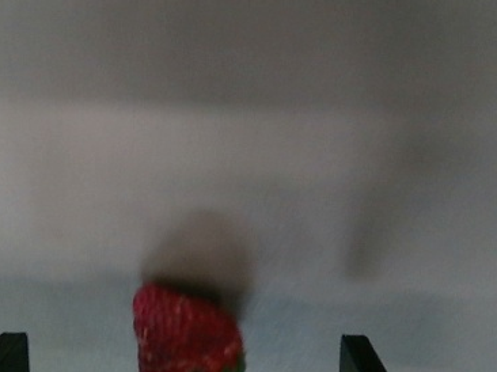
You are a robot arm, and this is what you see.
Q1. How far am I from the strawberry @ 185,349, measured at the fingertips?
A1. 0.5 inches, roughly.

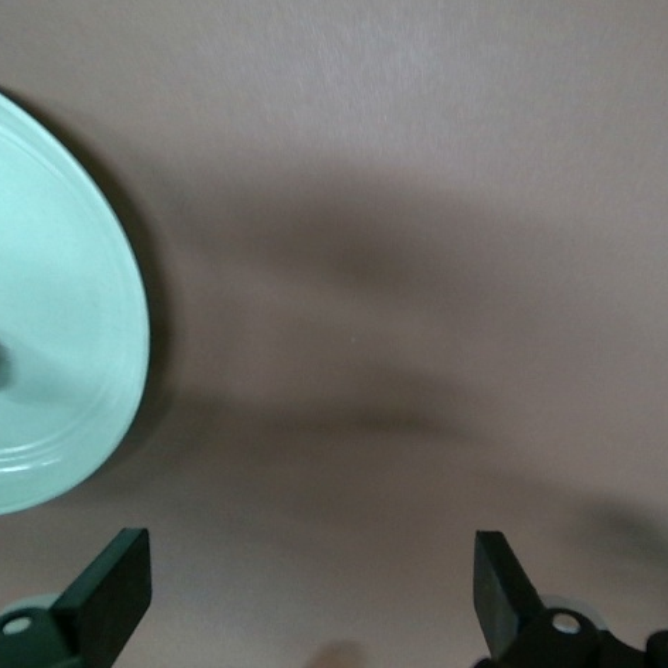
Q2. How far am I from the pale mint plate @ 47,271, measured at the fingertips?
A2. 6.4 inches, roughly.

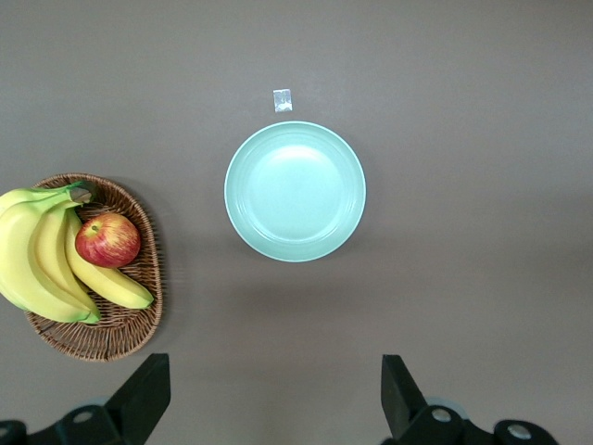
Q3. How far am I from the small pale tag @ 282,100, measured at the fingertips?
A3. 16.4 inches, roughly.

